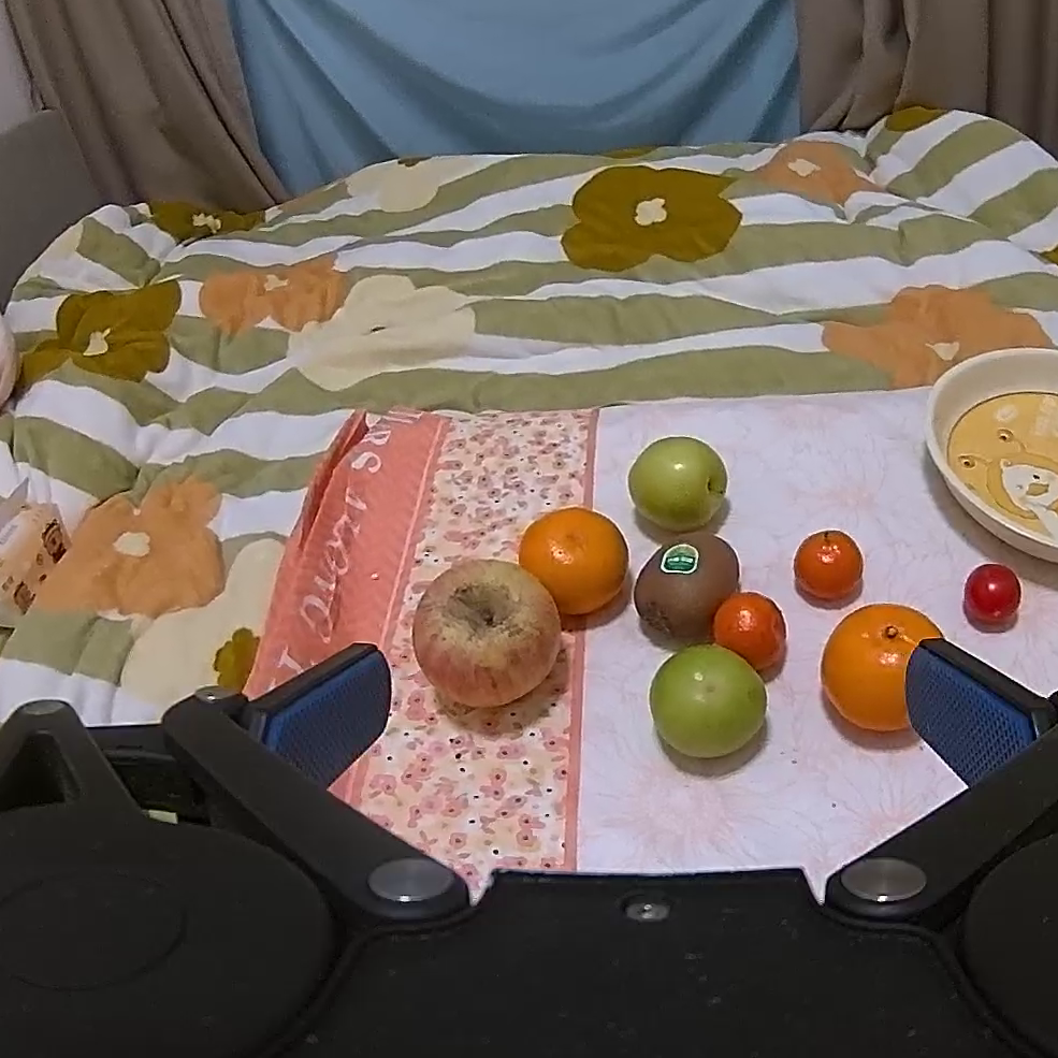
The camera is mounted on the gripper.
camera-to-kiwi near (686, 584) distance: 40.2cm.
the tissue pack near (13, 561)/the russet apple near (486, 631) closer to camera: The russet apple.
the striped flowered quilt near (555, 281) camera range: 106.7cm.
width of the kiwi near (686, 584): 4.4cm.
